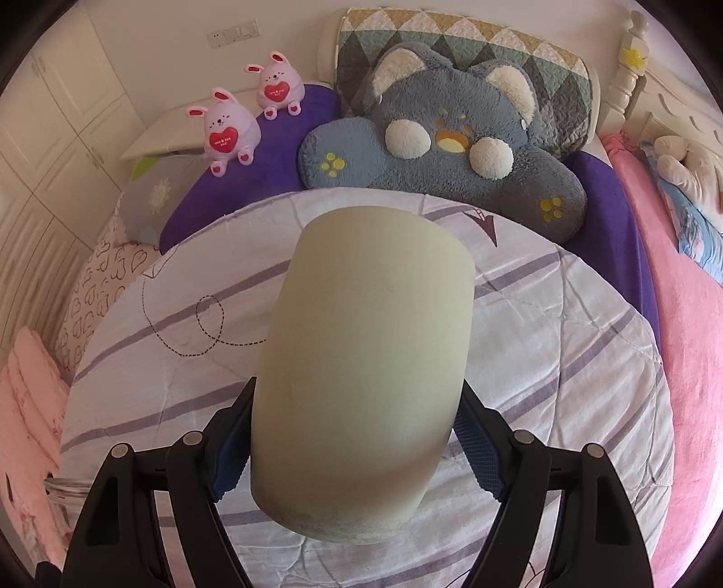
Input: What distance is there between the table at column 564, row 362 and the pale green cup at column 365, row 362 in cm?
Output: 12.8cm
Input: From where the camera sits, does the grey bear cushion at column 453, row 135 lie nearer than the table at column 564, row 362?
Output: nope
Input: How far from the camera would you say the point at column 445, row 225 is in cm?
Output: 16.7cm
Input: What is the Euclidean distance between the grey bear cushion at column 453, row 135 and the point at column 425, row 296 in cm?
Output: 53.9cm
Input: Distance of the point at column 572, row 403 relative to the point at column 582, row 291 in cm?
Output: 7.6cm
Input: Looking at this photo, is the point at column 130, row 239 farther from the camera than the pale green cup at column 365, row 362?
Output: yep
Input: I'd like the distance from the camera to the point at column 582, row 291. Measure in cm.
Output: 14.1cm
